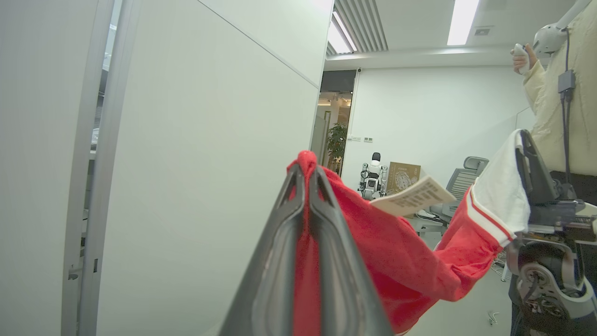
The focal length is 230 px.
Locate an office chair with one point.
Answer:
(466,179)

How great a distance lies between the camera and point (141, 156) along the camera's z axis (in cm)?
56.7

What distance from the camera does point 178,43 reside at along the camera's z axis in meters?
0.602

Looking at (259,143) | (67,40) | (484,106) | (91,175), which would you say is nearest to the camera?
(67,40)

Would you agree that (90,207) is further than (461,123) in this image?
No

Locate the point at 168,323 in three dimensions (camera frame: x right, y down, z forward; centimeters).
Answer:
(-41.1, 51.9, 69.4)

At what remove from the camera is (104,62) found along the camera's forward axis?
1.545 feet

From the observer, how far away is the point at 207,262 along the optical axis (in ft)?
2.628

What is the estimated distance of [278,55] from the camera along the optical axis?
2.894 feet

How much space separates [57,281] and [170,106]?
0.468 meters

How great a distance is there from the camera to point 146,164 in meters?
0.579

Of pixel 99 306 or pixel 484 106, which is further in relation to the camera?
pixel 484 106

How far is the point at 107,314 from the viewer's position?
1.771ft

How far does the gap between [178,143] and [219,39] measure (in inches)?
13.59

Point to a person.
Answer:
(583, 118)

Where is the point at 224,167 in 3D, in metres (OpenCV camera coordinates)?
(-0.262, 0.023, 0.802)

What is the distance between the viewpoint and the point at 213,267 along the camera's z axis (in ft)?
2.710

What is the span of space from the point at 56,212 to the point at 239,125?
1.750 feet

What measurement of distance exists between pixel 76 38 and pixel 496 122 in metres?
4.081
